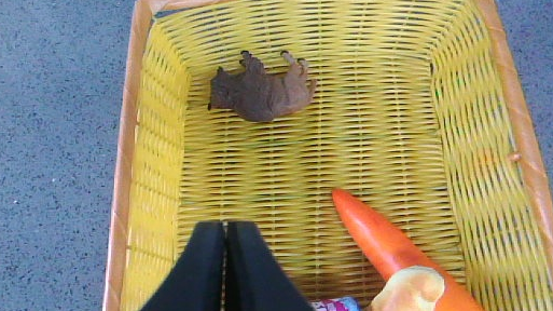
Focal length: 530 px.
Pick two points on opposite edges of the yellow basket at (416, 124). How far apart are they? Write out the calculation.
Physical size ≈ 28.8 cm
Edge pixels: (118, 153), (548, 192)
Apparent size = √((548 - 118)² + (192 - 153)²) = 432 px
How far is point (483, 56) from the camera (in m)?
0.408
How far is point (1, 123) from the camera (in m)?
0.474
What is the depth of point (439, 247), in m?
0.396
